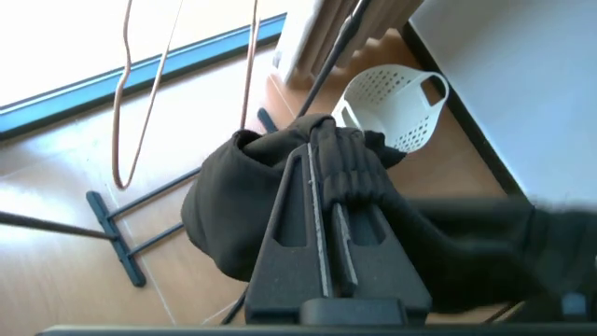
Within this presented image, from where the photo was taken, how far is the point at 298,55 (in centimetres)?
131.6

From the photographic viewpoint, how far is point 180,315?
117.3cm

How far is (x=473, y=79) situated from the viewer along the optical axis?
146.4 cm

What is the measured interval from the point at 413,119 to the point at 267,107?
66.5 cm

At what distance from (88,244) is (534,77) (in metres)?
1.919

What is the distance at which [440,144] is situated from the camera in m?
1.535

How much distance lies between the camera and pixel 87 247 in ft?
3.826

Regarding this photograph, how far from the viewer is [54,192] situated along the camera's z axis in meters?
1.188

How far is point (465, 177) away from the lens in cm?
150.7

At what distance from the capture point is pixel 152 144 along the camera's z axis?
51.37 inches

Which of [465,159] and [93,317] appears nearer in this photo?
[93,317]

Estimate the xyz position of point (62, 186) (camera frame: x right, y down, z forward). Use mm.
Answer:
(-924, 68, 1195)

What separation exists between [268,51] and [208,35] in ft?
0.968

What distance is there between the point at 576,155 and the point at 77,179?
2069mm

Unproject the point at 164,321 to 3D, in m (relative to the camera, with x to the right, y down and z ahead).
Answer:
(-0.495, 0.577, 1.144)

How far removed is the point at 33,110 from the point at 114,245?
0.640m

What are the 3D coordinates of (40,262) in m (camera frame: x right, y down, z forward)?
(-0.953, 0.350, 1.128)

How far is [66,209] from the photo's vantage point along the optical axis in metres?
1.182

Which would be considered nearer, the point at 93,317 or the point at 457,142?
the point at 93,317

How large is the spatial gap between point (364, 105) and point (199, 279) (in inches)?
39.75
